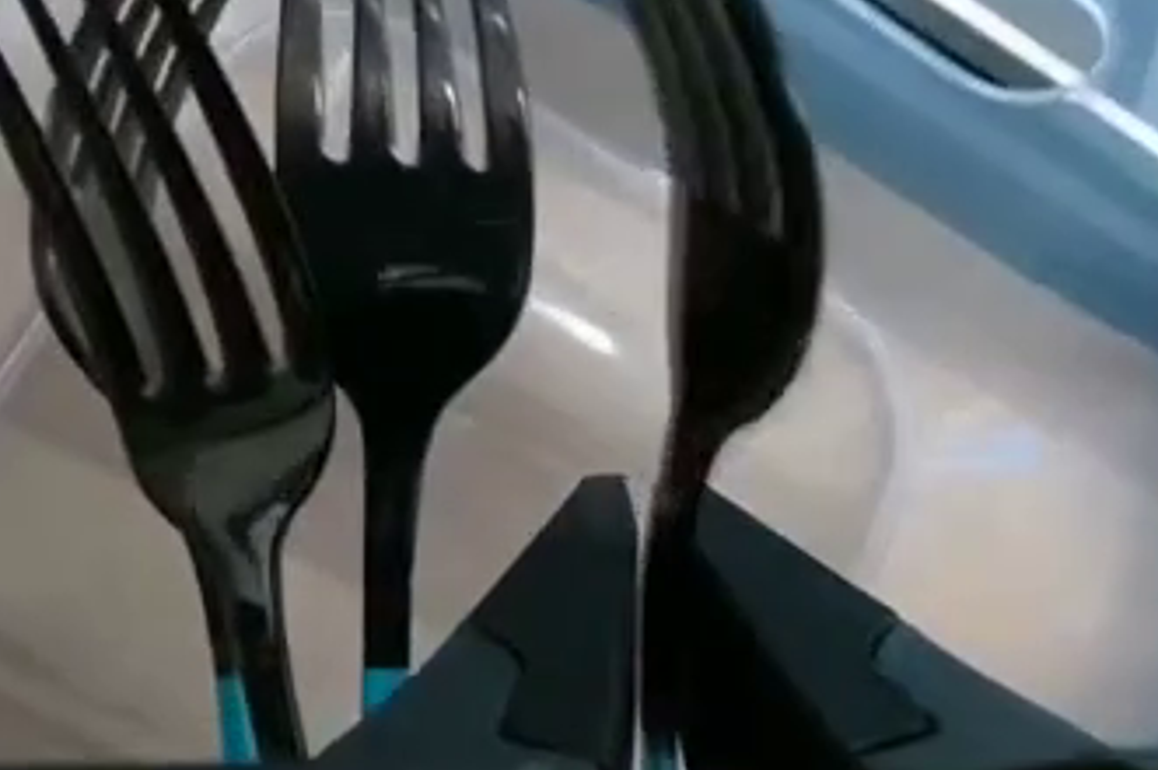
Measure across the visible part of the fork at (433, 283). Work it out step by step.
True span ≈ 2.1 cm
Opposite edges: (321, 291), (530, 277)
Span in the image = √((530 − 321)² + (291 − 277)²) = 209 px
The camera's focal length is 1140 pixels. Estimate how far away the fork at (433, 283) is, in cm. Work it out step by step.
Distance = focal length × true span / span in the image = 1140 × 2.1 / 209 = 11.5 cm
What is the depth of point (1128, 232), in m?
0.182
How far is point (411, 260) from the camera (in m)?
0.114
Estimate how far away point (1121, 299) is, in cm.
19.2
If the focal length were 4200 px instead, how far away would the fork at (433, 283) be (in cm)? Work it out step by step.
Distance = focal length × true span / span in the image = 4200 × 2.1 / 209 = 42.2 cm
